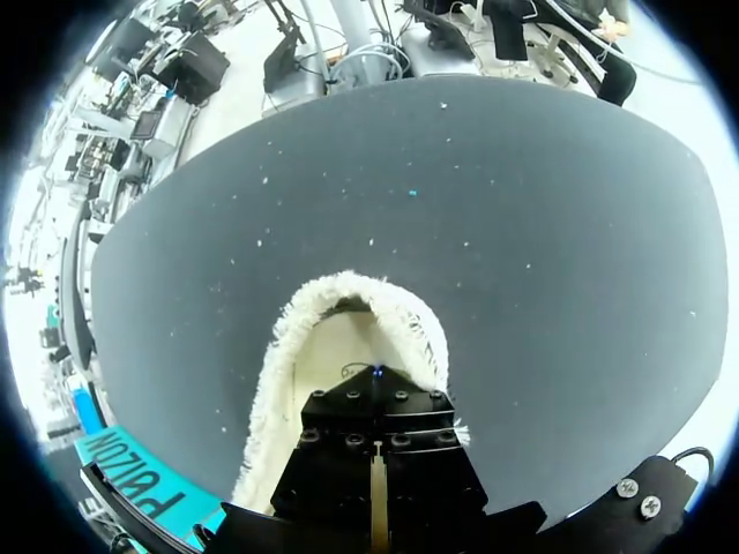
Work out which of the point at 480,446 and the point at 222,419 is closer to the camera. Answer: It's the point at 480,446.
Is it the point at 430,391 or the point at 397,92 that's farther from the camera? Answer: I'd go with the point at 397,92.
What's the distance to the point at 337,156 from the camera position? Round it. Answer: It's about 5in away.
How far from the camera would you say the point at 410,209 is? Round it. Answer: I'd say 5in.
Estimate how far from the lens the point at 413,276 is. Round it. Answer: Roughly 5in.
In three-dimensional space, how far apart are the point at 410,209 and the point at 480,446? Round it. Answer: Straight line: 6in.
